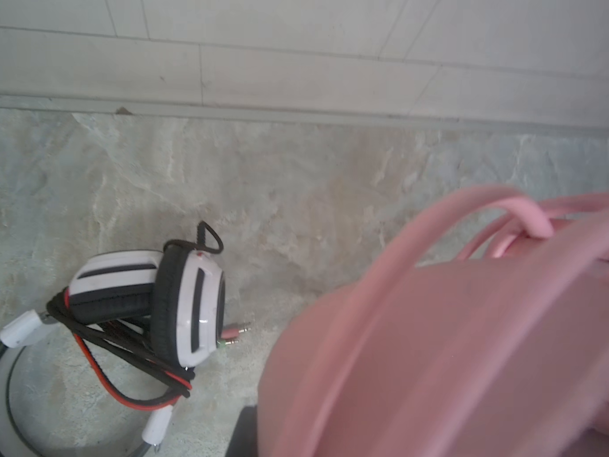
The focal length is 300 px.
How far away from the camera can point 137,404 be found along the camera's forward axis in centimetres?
20.8

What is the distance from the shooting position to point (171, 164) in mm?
367

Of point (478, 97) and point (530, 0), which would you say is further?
point (478, 97)

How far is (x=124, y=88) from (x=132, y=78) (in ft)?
0.069

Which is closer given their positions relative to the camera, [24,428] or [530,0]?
[24,428]

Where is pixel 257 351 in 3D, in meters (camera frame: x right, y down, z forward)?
(-0.053, 0.126, 0.311)

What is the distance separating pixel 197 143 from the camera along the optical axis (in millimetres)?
389

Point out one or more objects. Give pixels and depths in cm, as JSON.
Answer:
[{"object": "plugs", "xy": [236, 331], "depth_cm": 30.6}]

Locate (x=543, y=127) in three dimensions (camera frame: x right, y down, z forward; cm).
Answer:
(38.5, -15.3, 57.4)

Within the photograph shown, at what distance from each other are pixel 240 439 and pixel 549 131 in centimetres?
67.4

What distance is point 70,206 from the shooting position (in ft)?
1.023

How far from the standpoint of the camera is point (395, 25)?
40.1 cm

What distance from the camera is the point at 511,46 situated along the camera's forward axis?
45.9 cm

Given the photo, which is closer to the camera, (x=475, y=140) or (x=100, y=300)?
(x=100, y=300)

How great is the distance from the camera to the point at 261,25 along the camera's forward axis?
365mm

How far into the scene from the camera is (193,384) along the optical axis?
0.925ft

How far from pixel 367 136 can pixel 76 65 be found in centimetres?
40.4

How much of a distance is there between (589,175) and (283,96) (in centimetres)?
49.9
